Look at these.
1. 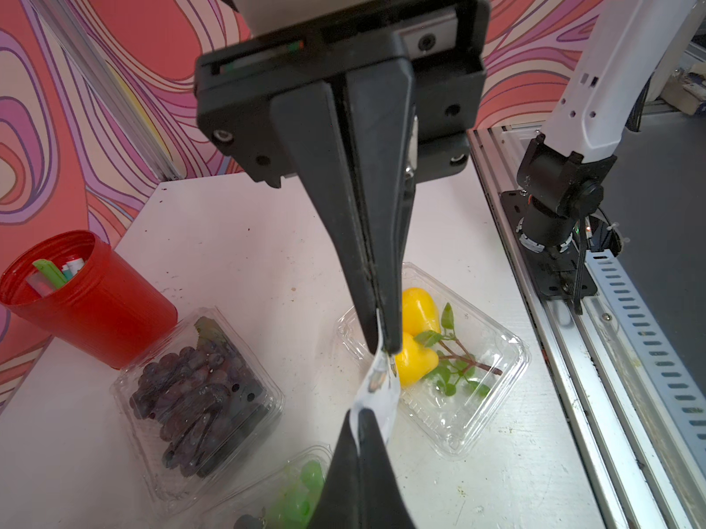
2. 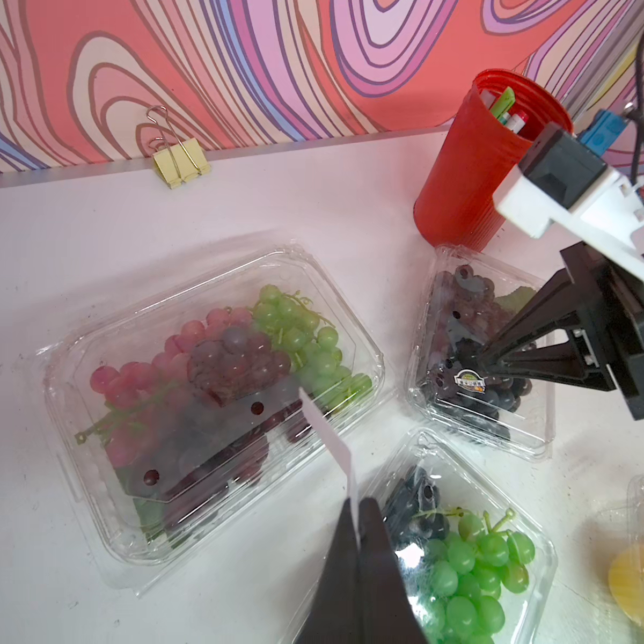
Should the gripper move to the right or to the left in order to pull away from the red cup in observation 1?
Right.
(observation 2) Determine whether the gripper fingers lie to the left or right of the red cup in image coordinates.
Left.
